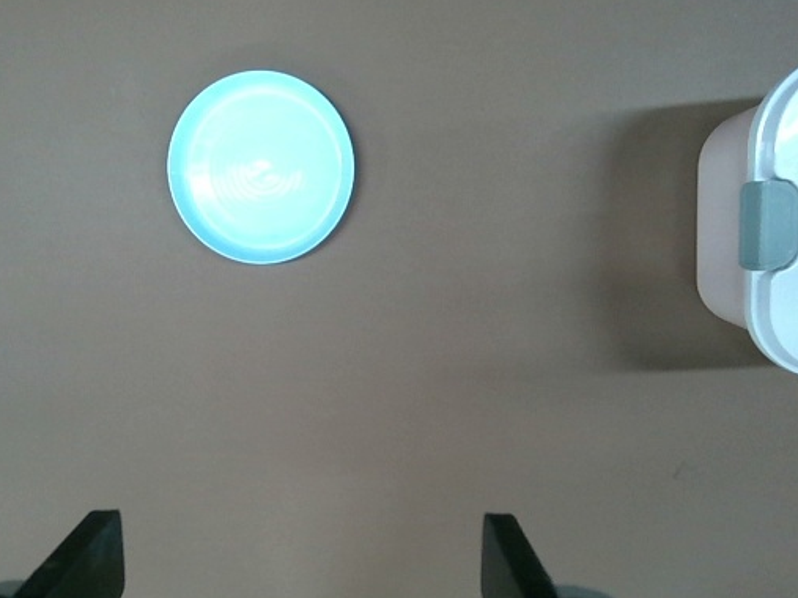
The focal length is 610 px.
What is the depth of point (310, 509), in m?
0.667
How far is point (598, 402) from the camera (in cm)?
62.5
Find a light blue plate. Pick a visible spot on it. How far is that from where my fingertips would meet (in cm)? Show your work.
Where the fingertips would meet: pixel (301, 547), depth: about 16.4 cm
Light blue plate: pixel (260, 151), depth: about 60.4 cm
Ahead = object depth - fingertip depth = 60.4 - 16.4 = 44.0 cm
Right of the fingertips: about -6.9 cm
Down from the fingertips: about -22.6 cm
Straight-line distance = sqrt(ahead^2 + right^2 + down^2) = sqrt(44.0^2 + (-6.9)^2 + (-22.6)^2) = 49.9 cm
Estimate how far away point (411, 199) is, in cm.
60.6
